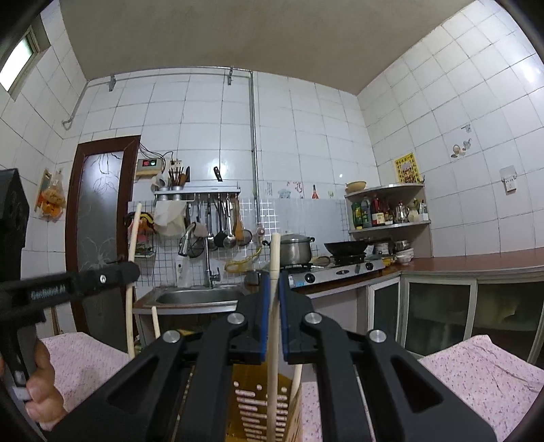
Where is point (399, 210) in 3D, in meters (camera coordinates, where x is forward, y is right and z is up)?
(1.489, 1.037, 0.108)

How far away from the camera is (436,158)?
1290mm

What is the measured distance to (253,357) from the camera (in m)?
0.063

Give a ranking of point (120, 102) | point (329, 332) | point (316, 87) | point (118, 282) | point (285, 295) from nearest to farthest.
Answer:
1. point (329, 332)
2. point (285, 295)
3. point (118, 282)
4. point (120, 102)
5. point (316, 87)

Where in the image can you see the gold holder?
(251, 404)

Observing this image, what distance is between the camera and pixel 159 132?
4.440 ft

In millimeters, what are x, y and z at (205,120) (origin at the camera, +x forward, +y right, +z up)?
(1487, -541, 834)

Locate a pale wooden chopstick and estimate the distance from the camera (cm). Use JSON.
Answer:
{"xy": [273, 322], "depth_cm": 11.2}

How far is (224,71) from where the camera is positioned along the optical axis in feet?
5.241

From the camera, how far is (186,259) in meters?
1.259

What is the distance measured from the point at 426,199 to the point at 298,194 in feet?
3.759

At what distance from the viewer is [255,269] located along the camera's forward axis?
4.584 feet

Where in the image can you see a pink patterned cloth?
(476,374)

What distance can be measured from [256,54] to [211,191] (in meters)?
1.392

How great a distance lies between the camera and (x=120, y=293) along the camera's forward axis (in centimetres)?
114.0

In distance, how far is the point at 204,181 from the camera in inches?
56.05

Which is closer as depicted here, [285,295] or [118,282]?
[285,295]

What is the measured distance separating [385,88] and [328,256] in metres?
1.875

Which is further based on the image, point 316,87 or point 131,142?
point 316,87

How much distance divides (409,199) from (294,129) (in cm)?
120.2
